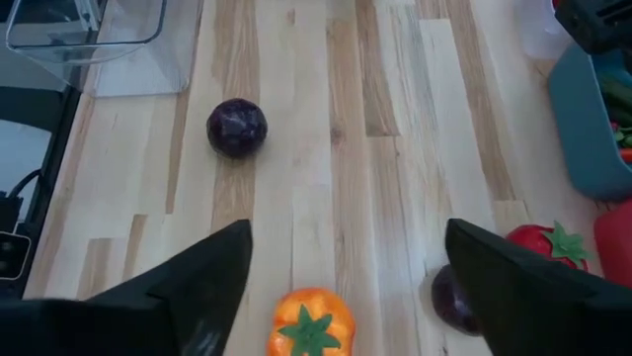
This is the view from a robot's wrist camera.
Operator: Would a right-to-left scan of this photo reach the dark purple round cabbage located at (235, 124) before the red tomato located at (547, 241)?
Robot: no
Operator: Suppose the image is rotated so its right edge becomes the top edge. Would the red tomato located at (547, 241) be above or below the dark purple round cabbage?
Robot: above
